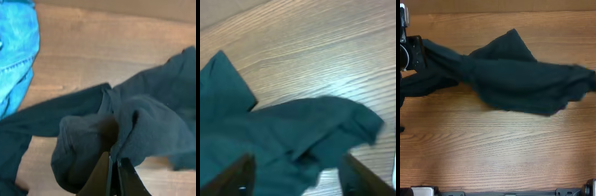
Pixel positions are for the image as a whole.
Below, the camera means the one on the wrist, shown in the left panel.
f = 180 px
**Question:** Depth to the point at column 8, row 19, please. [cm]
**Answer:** 49.1 centimetres

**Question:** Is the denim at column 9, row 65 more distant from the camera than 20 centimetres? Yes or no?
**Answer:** yes

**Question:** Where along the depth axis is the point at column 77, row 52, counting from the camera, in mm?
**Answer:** 512 millimetres

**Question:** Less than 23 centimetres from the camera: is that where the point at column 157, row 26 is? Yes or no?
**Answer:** no

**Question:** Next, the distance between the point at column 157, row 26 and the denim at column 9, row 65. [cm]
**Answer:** 43.6 centimetres

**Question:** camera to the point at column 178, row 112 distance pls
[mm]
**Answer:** 451 millimetres

